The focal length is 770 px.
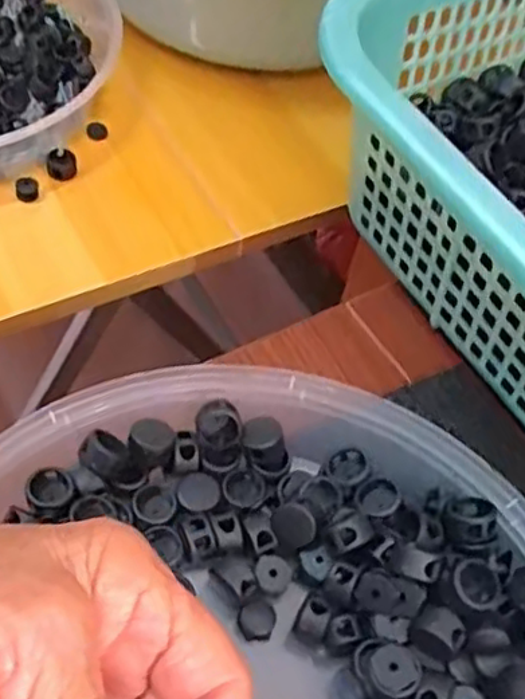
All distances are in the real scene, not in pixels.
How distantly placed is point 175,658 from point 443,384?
211 mm

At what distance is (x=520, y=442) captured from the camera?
33.7 cm

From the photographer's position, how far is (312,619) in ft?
0.84

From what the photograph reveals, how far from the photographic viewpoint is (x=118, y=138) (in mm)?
492

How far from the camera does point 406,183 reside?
1.128ft

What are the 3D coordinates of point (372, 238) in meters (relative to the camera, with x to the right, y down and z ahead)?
(0.053, -0.051, 0.395)

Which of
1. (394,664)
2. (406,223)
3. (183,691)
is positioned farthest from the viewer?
(406,223)

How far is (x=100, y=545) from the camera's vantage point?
183 mm

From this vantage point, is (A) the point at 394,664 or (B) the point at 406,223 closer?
(A) the point at 394,664

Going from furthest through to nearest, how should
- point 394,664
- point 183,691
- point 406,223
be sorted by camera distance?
1. point 406,223
2. point 394,664
3. point 183,691

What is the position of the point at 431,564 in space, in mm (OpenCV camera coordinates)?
(54, 70, 246)

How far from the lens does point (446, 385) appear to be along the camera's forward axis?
0.35 metres

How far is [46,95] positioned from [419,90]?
0.732 ft

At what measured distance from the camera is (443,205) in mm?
327

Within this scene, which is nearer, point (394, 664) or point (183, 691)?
point (183, 691)

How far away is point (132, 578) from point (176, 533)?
92 millimetres

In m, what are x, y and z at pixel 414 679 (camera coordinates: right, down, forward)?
(0.047, 0.102, 0.229)

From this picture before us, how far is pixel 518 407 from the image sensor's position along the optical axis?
1.113 ft

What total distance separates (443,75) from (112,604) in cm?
33.1

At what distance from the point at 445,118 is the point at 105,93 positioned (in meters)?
0.21

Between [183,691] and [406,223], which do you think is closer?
[183,691]

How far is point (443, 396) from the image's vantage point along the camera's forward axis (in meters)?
0.35

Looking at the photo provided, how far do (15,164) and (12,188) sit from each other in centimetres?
1.7
